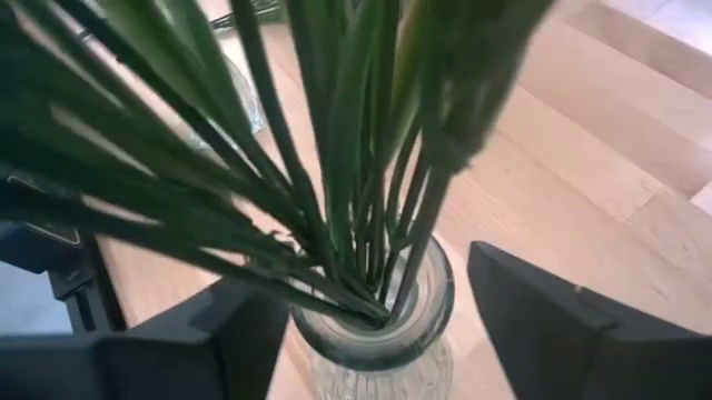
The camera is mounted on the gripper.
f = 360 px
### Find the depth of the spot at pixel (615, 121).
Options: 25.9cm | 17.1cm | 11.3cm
25.9cm

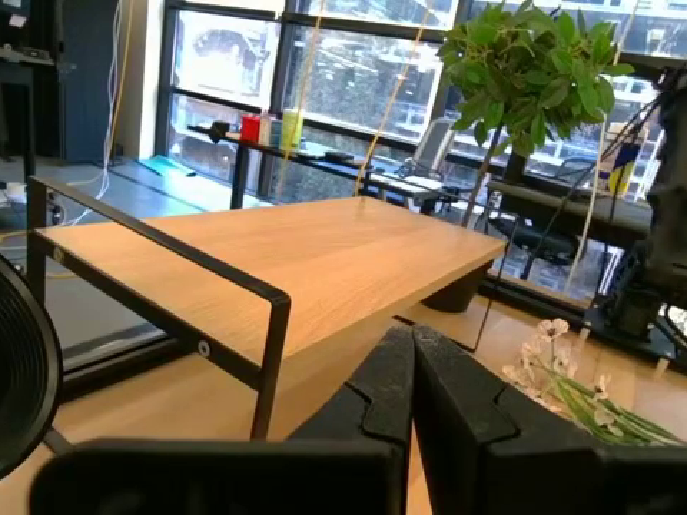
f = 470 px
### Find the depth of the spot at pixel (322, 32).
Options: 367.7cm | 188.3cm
367.7cm

